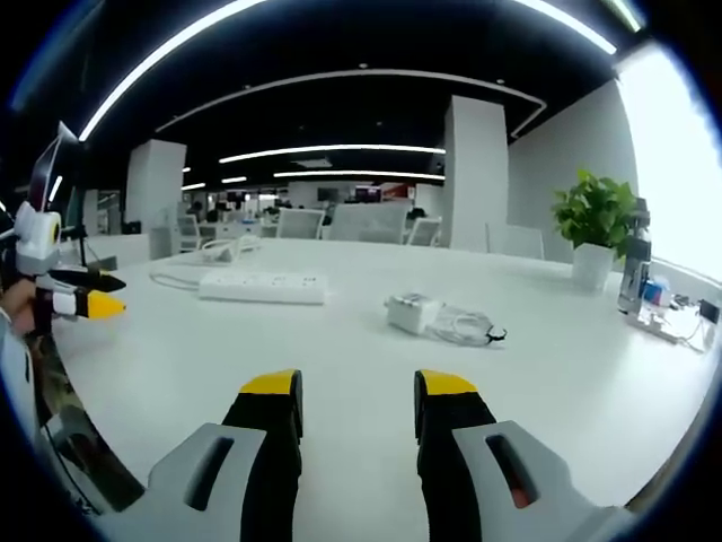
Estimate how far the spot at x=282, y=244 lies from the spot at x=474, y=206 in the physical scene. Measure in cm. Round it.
It's about 215 centimeters.

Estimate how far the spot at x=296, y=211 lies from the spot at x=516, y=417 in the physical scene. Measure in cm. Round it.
It's about 202 centimeters.

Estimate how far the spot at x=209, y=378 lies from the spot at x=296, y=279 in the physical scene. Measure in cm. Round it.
It's about 20 centimeters.

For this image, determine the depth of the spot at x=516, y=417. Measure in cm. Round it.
Close to 12 centimeters.

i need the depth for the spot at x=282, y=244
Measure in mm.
Maybe 967 millimeters.

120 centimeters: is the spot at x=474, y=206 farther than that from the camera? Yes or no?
yes

